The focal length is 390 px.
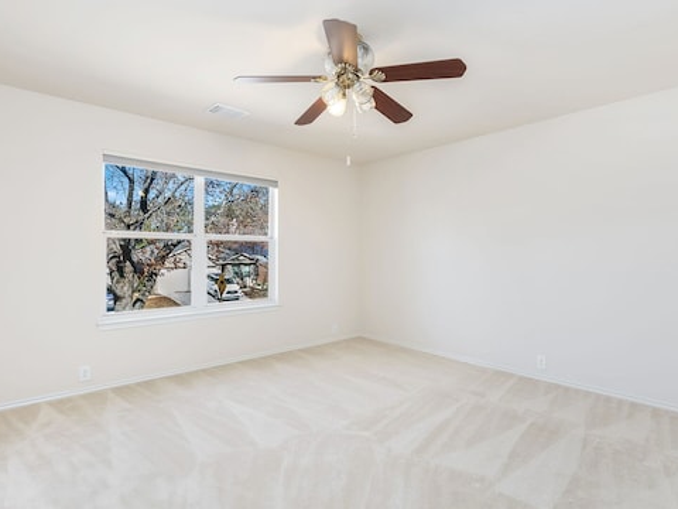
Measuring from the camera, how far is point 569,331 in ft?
12.3

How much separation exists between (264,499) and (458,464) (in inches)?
45.3

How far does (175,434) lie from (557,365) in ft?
11.3

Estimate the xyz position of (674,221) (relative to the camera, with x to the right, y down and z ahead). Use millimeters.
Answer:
(2708, -268, 3201)

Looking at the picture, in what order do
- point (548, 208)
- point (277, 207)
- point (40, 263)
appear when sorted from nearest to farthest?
1. point (40, 263)
2. point (548, 208)
3. point (277, 207)

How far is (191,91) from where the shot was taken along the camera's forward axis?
10.3 feet

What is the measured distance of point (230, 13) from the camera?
7.02 ft

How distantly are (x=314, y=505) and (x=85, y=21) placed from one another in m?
2.93

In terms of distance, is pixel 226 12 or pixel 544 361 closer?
pixel 226 12

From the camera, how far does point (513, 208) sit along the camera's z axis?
4156 mm

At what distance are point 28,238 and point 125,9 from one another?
2124 mm

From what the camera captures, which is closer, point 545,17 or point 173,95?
point 545,17

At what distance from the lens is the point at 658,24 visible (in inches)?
90.0

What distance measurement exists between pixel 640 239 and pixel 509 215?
115 centimetres

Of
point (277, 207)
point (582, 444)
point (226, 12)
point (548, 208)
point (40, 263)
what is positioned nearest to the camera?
point (226, 12)

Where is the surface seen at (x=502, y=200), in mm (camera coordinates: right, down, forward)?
(1761, -587, 4248)

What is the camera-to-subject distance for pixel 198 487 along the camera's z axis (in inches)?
82.3

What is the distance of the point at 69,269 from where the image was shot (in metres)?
3.37

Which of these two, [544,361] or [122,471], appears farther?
[544,361]

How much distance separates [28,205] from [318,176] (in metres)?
3.16

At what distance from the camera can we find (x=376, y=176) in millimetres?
5577

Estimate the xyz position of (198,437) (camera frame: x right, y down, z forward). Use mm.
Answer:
(-958, 1246, 2639)

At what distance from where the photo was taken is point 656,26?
2.30 meters
